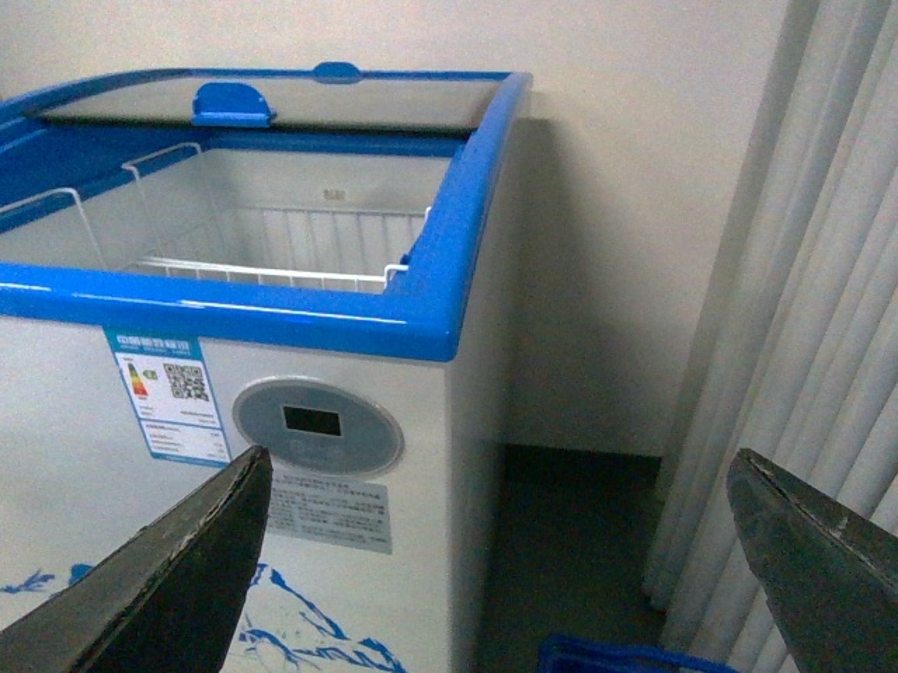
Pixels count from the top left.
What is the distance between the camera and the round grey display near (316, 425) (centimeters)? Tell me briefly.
Along the camera's viewing axis, the round grey display near (316, 425) is 35.7 cm out.

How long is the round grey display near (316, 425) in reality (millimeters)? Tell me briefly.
The real-world length of the round grey display near (316, 425) comes to approximately 105 mm.

